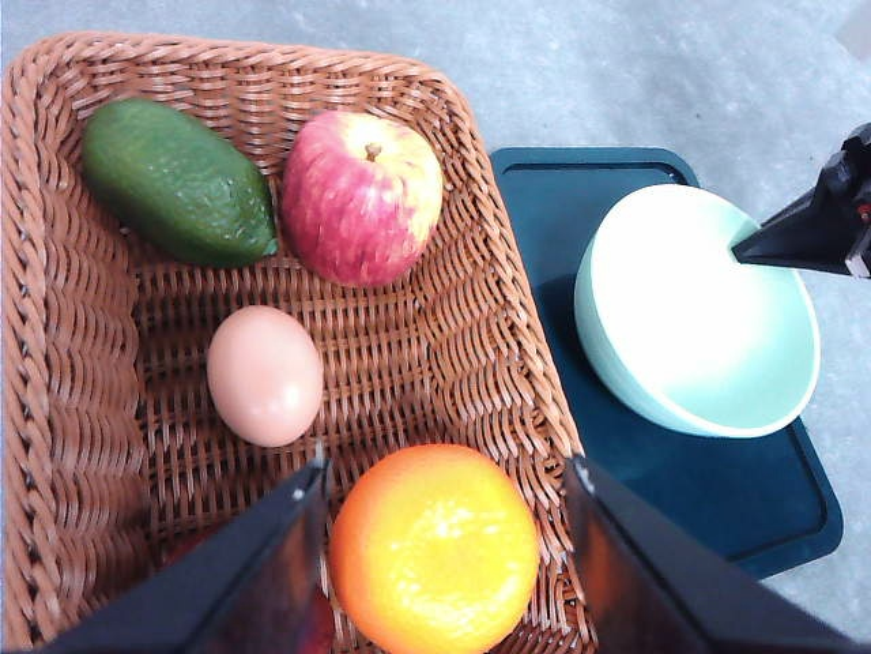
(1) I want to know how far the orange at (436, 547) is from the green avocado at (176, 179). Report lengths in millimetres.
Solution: 172
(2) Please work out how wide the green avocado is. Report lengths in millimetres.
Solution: 53
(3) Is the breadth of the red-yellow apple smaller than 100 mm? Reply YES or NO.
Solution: YES
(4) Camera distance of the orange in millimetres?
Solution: 213
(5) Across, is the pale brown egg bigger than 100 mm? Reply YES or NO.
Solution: NO
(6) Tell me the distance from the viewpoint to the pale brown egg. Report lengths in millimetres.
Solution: 239
